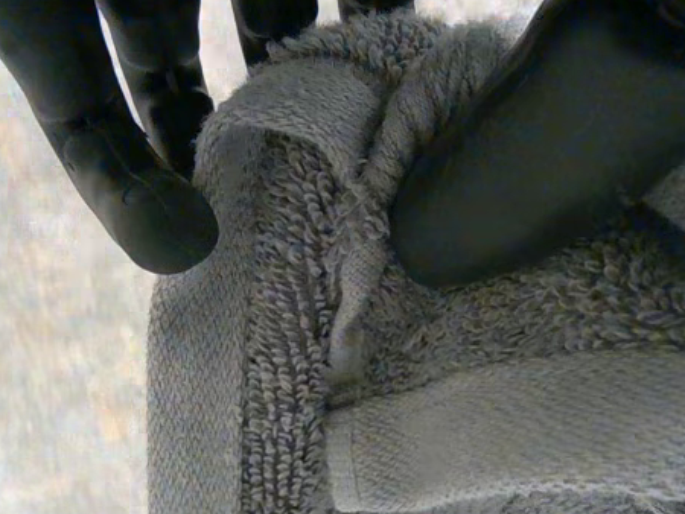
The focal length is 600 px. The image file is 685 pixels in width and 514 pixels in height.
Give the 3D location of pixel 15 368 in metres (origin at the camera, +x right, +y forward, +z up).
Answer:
(-0.305, 0.554, -0.105)

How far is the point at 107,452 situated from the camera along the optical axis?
572 millimetres

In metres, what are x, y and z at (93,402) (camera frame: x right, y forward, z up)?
(-0.240, 0.571, -0.141)

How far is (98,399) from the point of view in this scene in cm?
57.3

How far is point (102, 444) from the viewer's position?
0.57 m

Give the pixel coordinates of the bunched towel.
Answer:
(471, 426)

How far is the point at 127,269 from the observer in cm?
58.7

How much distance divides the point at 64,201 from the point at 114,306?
0.361ft

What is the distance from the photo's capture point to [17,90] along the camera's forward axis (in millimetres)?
567

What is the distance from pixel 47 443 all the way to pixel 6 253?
0.602 ft

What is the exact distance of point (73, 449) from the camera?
22.21 inches

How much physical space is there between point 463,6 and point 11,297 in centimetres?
57.7

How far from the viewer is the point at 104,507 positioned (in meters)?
0.57

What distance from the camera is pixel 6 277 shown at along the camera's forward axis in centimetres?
55.6
